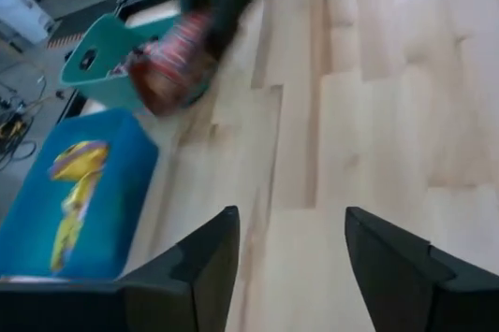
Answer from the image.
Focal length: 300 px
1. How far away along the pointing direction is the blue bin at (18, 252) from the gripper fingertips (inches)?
Something like 6.8 in.
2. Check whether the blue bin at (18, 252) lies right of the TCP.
No
